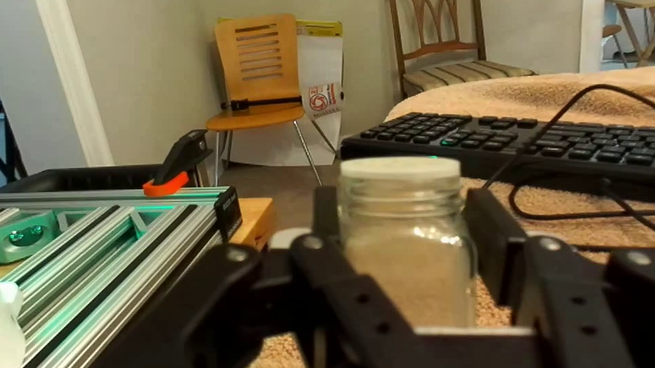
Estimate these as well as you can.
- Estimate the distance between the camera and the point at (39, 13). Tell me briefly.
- Roughly 1489 mm from the viewpoint.
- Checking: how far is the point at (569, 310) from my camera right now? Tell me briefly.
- Approximately 95 mm.
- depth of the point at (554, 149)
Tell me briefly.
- About 396 mm from the camera.
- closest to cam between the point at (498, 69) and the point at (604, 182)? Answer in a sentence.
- The point at (604, 182) is in front.
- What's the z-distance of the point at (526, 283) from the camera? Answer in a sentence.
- The depth is 115 mm.
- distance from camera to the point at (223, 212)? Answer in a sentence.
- I'd estimate 416 mm.
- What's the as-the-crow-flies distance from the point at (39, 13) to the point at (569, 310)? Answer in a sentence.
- My estimate is 1761 mm.
